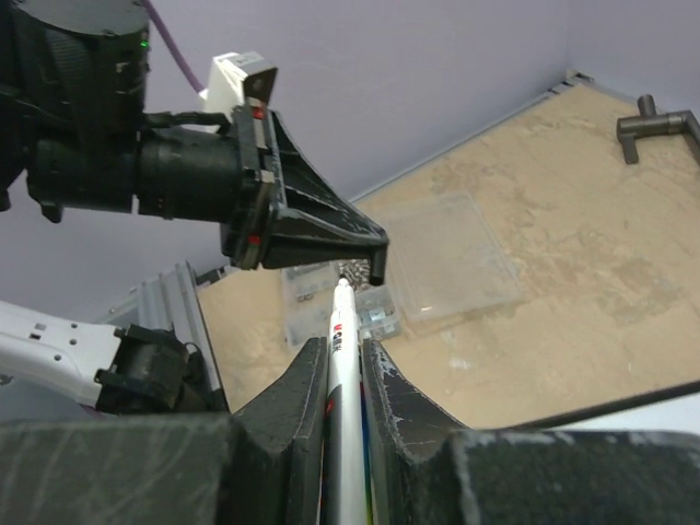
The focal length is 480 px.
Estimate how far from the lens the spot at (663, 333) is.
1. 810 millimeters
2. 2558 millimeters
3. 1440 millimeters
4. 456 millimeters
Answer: 4
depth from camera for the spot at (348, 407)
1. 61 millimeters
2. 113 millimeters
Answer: 2
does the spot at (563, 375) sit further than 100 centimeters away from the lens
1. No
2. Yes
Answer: 1
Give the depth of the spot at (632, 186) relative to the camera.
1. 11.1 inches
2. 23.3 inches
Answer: 2
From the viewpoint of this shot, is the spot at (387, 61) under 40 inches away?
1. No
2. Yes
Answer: 2
